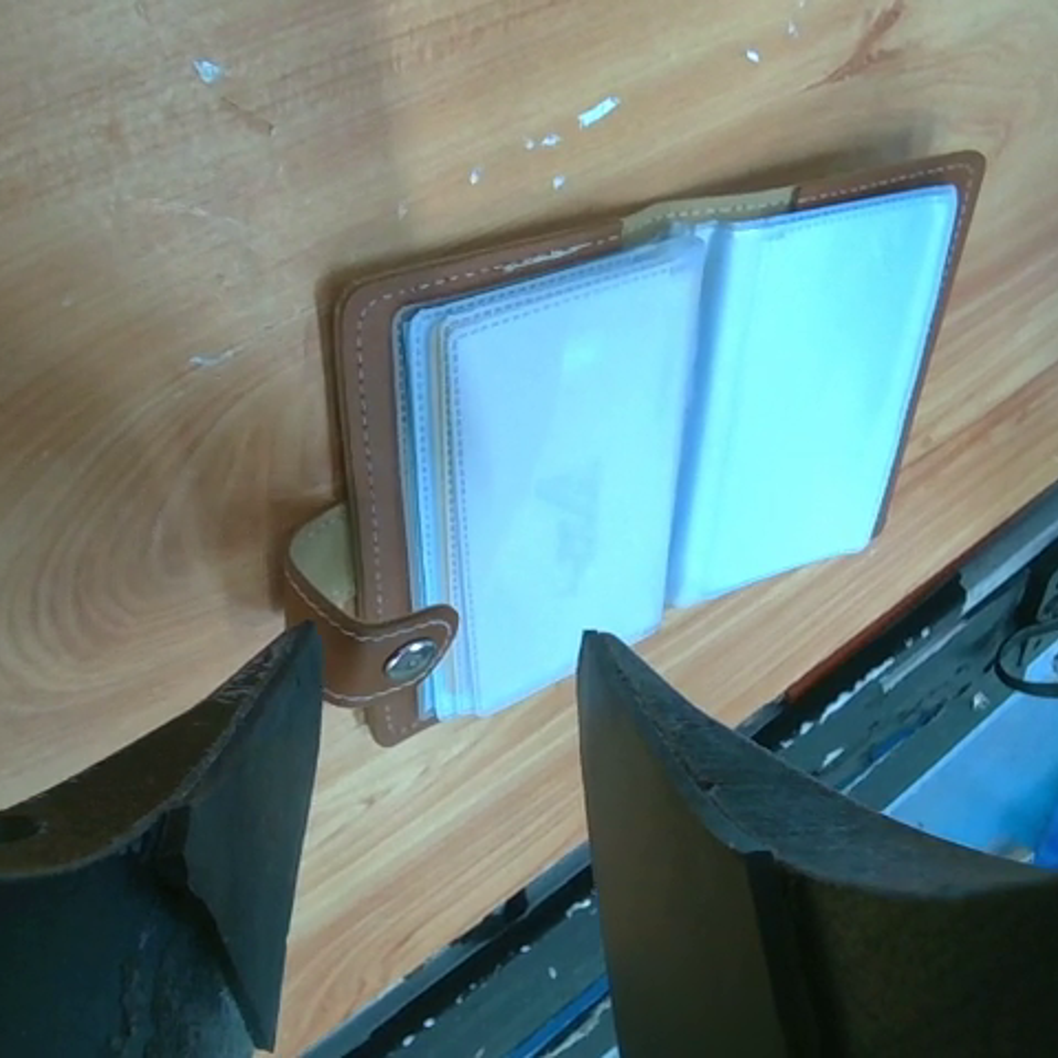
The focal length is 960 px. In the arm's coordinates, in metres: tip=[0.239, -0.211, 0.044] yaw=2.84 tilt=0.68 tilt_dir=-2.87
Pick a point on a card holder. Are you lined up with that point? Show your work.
Card holder: at (430, 320)
Where the gripper would land, going straight down: (344, 552)
Gap right in the picture ≈ 0.015 m
Gap up in the picture ≈ 0.042 m
Picture right, in the arm's axes = (cos(yaw), sin(yaw)) = (cos(2.84), sin(2.84)) = (-0.955, 0.297)
Picture up, in the arm's axes = (-sin(yaw), cos(yaw)) = (-0.297, -0.955)
Move = gap right * picture right + gap up * picture up = 0.015 * (-0.955, 0.297) + 0.042 * (-0.297, -0.955) = (-0.027, -0.036) m
Target = tip + move = (0.239, -0.211) + (-0.027, -0.036) = (0.212, -0.247) m
Length of the move = sqrt((-0.027)^2 + (-0.036)^2) = 0.045 m
Lined up (within 0.02 m)? 0.045 >= 0.02, so no
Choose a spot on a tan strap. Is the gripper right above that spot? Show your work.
Tan strap: at (411, 638)
Where the gripper would land, going straight down: (344, 552)
Gap right in the picture ≈ 0.008 m
Gap up in the picture ≈ -0.016 m
Picture right, in the arm's axes = (cos(yaw), sin(yaw)) = (cos(2.84), sin(2.84)) = (-0.955, 0.297)
Picture up, in the arm's axes = (-sin(yaw), cos(yaw)) = (-0.297, -0.955)
Move = gap right * picture right + gap up * picture up = 0.008 * (-0.955, 0.297) + (-0.016) * (-0.297, -0.955) = (-0.003, 0.018) m
Target = tip + move = (0.239, -0.211) + (-0.003, 0.018) = (0.236, -0.193) m
Length of the move = sqrt((-0.003)^2 + 0.018^2) = 0.018 m
Lined up (within 0.02 m)? 0.018 < 0.02, so yes
